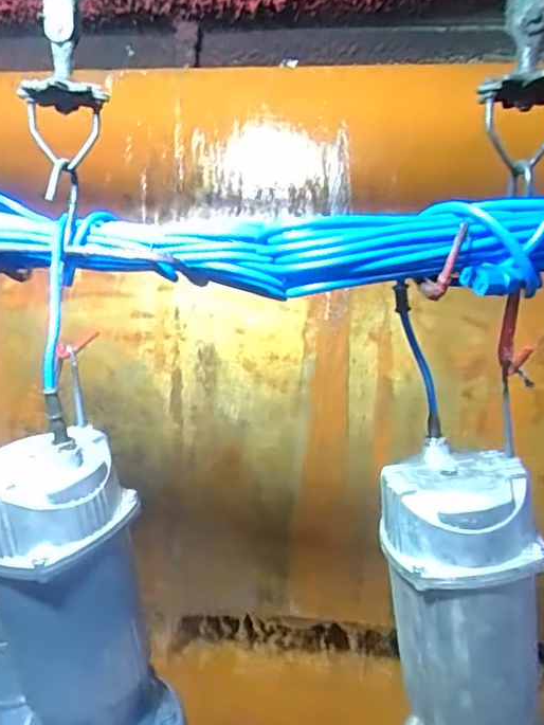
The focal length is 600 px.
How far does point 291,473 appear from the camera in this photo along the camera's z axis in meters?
1.338

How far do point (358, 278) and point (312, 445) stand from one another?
2.975ft

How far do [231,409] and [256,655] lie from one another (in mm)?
738

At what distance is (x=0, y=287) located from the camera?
131.4 cm

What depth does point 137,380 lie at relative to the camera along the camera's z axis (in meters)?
1.342

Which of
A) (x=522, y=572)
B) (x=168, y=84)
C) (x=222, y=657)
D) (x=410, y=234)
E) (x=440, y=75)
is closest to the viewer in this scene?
(x=410, y=234)

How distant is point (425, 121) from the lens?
46.43 inches

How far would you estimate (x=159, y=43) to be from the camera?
1381mm

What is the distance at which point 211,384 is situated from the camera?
132.8 cm

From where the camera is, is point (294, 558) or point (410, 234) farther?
point (294, 558)

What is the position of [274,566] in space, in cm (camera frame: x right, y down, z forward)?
(0.5, 46.0, 137.0)

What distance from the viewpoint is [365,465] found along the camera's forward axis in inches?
51.09

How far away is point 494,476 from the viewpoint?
519 millimetres

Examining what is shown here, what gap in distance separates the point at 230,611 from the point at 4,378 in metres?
0.758

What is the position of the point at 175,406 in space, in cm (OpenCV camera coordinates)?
(-21.7, 9.9, 134.9)

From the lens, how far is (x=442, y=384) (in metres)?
1.267

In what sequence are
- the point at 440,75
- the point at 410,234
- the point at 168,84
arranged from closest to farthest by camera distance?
the point at 410,234 < the point at 440,75 < the point at 168,84

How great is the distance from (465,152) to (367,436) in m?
0.608

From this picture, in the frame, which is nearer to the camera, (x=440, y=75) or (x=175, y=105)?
(x=440, y=75)

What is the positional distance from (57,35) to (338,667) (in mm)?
1612

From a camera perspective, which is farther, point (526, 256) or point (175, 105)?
point (175, 105)

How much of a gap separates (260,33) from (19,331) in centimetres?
88.2

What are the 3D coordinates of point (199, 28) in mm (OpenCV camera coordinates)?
(-164, -756, 1343)
